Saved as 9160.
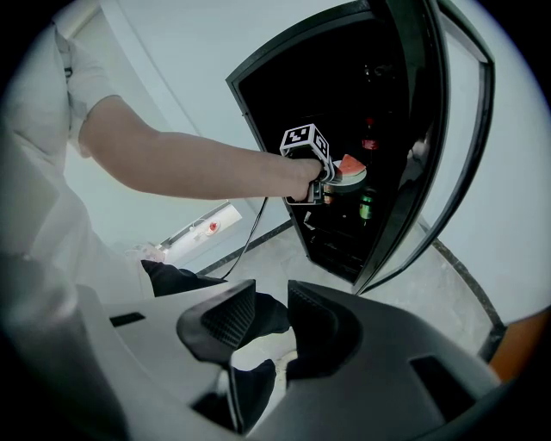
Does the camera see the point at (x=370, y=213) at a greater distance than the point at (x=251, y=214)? no
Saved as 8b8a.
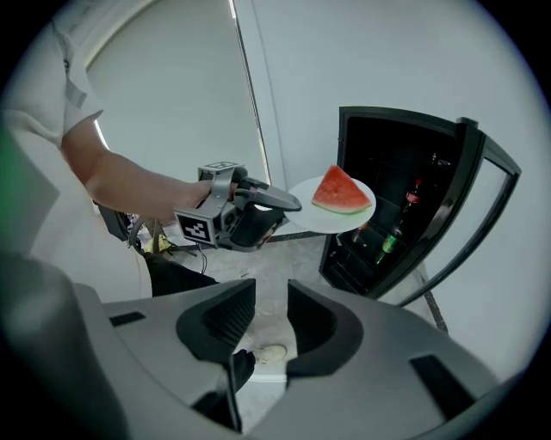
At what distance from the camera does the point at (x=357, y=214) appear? about 0.165 m
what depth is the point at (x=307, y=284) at about 0.095 m
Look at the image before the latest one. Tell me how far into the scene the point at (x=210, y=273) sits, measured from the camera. about 1.238 m
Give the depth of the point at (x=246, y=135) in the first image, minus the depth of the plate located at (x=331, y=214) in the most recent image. 0.462 m
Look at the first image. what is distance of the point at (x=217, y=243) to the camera about 1.042 m
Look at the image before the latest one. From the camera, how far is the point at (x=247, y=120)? about 0.300 m
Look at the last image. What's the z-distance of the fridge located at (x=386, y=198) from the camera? about 0.513 m
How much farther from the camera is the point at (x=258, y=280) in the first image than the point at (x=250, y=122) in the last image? 0.197 m
